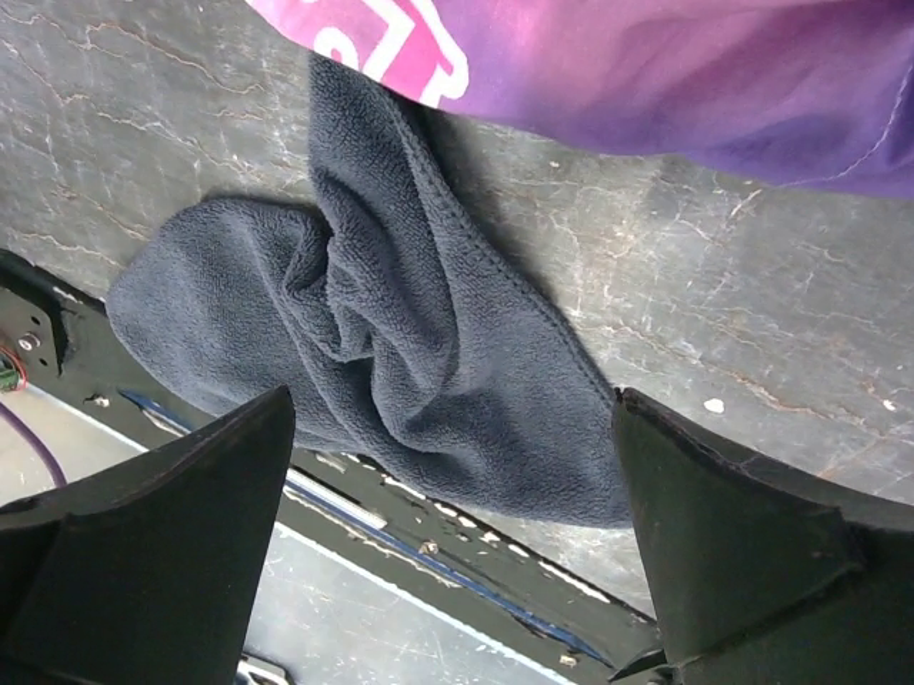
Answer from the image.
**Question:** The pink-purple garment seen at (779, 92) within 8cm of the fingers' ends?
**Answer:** no

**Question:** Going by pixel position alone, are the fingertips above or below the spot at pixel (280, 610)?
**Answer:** above

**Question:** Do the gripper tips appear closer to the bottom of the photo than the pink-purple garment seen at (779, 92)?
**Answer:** yes

